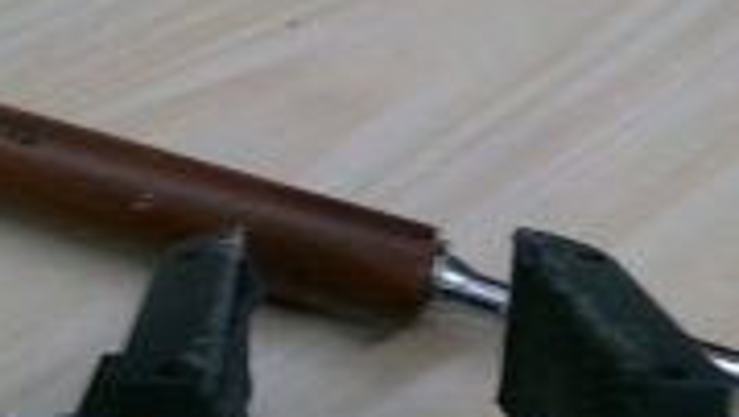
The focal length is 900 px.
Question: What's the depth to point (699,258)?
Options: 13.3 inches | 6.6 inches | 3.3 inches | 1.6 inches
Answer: 6.6 inches

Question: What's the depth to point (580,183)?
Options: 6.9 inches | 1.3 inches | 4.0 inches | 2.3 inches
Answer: 6.9 inches

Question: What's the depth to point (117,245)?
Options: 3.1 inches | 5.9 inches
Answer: 5.9 inches

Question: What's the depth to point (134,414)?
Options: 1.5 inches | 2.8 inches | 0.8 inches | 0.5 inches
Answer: 2.8 inches

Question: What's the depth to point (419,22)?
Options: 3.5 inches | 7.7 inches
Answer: 7.7 inches

